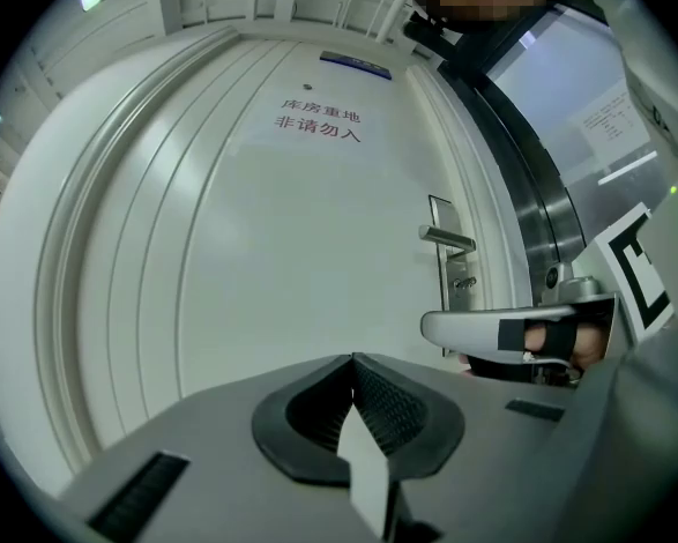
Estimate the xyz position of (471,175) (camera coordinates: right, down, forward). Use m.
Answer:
(0.341, -0.252, 0.347)

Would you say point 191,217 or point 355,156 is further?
point 355,156

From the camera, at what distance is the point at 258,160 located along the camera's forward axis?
10.39 inches

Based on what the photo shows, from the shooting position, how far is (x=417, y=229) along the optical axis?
31.2 centimetres

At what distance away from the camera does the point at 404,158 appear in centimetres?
34.6

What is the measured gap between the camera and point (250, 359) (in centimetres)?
20.8

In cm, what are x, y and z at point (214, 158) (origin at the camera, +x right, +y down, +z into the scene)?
(-22.6, -20.1, 24.5)

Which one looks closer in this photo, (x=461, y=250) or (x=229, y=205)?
(x=229, y=205)

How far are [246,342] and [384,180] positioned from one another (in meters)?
0.364

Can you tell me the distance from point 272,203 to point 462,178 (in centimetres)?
43.8

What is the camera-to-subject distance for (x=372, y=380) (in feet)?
0.271

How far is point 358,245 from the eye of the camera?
276mm

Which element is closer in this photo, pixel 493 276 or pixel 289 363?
pixel 289 363

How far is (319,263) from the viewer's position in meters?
0.256

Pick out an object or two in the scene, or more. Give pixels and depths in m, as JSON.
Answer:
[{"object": "handle", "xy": [447, 238], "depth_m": 0.242}]

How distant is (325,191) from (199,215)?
20.7 centimetres

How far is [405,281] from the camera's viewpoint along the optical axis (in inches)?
11.19

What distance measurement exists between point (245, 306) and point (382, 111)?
0.572 m
